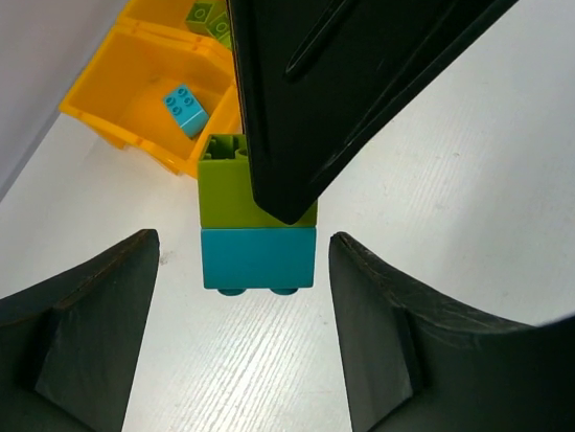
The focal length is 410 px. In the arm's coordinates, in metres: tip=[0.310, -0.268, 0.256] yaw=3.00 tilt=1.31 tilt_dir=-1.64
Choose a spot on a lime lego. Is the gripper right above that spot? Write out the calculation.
Lime lego: pixel (228, 182)
Spot straight below the gripper: (240, 240)
Gap right in the picture ≈ 0.012 m, after correcting for the viewing angle (in raw pixels, the point is left of the landing spot)
Gap up in the picture ≈ 0.002 m
Picture right, in the arm's axes = (cos(yaw), sin(yaw)) = (cos(3.00), sin(3.00)) = (-0.990, 0.141)
Picture up, in the arm's axes = (-sin(yaw), cos(yaw)) = (-0.141, -0.990)
Move = gap right * picture right + gap up * picture up = 0.012 * (-0.990, 0.141) + 0.002 * (-0.141, -0.990) = (-0.012, 0.000) m
Target = tip + move = (0.310, -0.268) + (-0.012, 0.000) = (0.298, -0.268) m
Length of the move = sqrt((-0.012)^2 + 0.000^2) = 0.012 m
Lined up (within 0.02 m)? 0.012 < 0.02, so yes
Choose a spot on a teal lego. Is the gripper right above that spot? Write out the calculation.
Teal lego: pixel (183, 109)
Spot straight below the gripper: (240, 240)
Gap right in the picture ≈ -0.133 m
Gap up in the picture ≈ 0.214 m
Picture right, in the arm's axes = (cos(yaw), sin(yaw)) = (cos(3.00), sin(3.00)) = (-0.990, 0.141)
Picture up, in the arm's axes = (-sin(yaw), cos(yaw)) = (-0.141, -0.990)
Move = gap right * picture right + gap up * picture up = -0.133 * (-0.990, 0.141) + 0.214 * (-0.141, -0.990) = (0.101, -0.231) m
Target = tip + move = (0.310, -0.268) + (0.101, -0.231) = (0.411, -0.499) m
Length of the move = sqrt(0.101^2 + (-0.231)^2) = 0.252 m
Lined up (within 0.02 m)? 0.252 >= 0.02, so no
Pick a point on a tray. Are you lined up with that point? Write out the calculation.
Tray: pixel (134, 62)
Spot straight below the gripper: (240, 240)
Gap right in the picture ≈ -0.204 m
Gap up in the picture ≈ 0.297 m
Picture right, in the arm's axes = (cos(yaw), sin(yaw)) = (cos(3.00), sin(3.00)) = (-0.990, 0.141)
Picture up, in the arm's axes = (-sin(yaw), cos(yaw)) = (-0.141, -0.990)
Move = gap right * picture right + gap up * picture up = -0.204 * (-0.990, 0.141) + 0.297 * (-0.141, -0.990) = (0.160, -0.323) m
Target = tip + move = (0.310, -0.268) + (0.160, -0.323) = (0.470, -0.591) m
Length of the move = sqrt(0.160^2 + (-0.323)^2) = 0.360 m
Lined up (within 0.02 m)? 0.360 >= 0.02, so no
